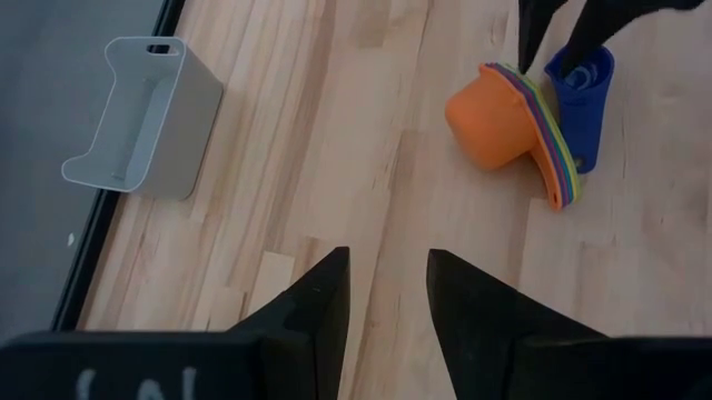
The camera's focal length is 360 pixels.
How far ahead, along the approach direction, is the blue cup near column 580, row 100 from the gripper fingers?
Approx. 25.4 cm.
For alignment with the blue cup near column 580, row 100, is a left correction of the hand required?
no
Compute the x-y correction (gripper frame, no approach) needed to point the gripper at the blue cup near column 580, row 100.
Right 19.8 cm; up 3.2 cm.
